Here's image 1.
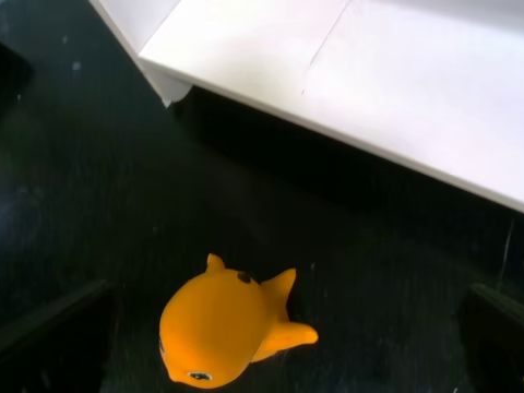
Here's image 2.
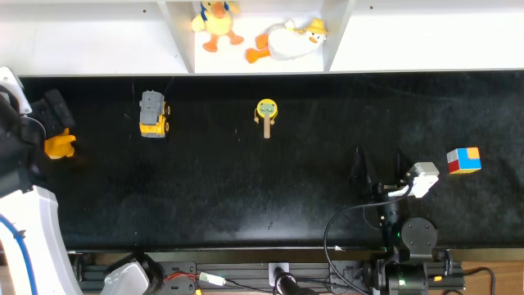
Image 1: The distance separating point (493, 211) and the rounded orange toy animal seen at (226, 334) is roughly 10 inches.
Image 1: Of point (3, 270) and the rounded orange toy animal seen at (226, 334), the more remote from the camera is point (3, 270).
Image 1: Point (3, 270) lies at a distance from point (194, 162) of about 9 inches.
